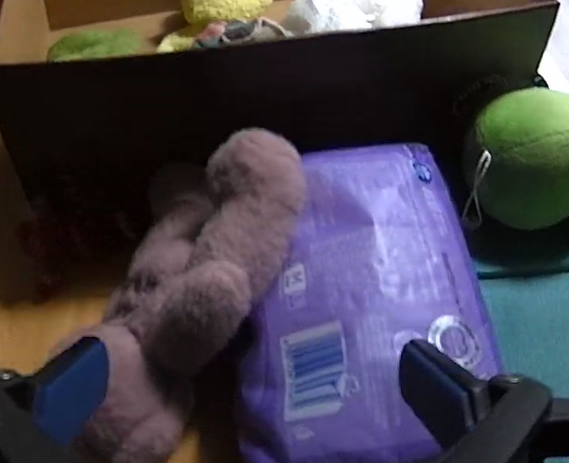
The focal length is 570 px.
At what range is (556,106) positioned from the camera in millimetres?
291

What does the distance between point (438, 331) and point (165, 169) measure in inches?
6.23

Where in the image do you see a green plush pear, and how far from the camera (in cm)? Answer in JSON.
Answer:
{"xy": [564, 157], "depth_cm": 28.3}

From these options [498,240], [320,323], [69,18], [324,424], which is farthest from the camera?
[69,18]

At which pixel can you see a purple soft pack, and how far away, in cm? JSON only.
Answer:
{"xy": [363, 280], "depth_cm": 22.3}

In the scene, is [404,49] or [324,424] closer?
[324,424]

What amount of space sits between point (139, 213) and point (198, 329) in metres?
0.118

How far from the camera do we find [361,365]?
20.3cm

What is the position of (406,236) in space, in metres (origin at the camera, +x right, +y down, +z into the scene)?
(0.051, 0.002, 0.238)

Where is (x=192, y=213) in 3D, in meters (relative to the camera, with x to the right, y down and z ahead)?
(-0.043, -0.008, 0.269)

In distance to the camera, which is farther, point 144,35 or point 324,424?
point 144,35

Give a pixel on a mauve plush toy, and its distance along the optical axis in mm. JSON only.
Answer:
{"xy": [211, 250], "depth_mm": 221}

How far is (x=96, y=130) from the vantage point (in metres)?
0.268

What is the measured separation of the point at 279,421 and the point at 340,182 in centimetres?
11.0

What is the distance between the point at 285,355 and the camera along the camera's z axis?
218 millimetres

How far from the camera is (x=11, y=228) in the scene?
308 mm

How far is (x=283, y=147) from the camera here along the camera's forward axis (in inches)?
9.58

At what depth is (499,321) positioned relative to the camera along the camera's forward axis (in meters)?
0.291

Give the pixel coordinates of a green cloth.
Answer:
[84,47]

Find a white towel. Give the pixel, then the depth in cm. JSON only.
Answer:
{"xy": [356, 1], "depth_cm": 38.4}

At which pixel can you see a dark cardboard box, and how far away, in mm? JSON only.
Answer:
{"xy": [265, 89], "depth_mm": 269}

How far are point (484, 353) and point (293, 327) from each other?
76mm

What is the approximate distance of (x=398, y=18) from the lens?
38.7 centimetres
